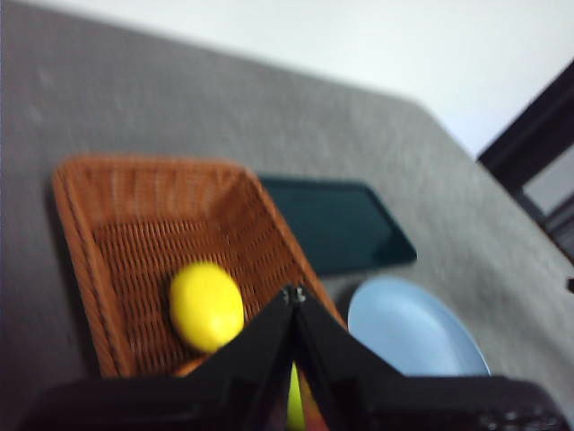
range the point at (552, 29) to the small bright yellow oval lemon located at (205, 306): 1279 mm
the small bright yellow oval lemon located at (205, 306) distance from viewpoint: 306 mm
camera-nearest of the point at (294, 344) and the point at (254, 261): The point at (294, 344)
spatial distance the point at (282, 209) to the point at (54, 348): 297 mm
more distant of the point at (282, 209) / the point at (29, 230): The point at (282, 209)
the point at (552, 29) z-depth: 1129 mm
the point at (263, 126) observed depth: 650 mm
estimated depth of the point at (54, 348): 294 mm
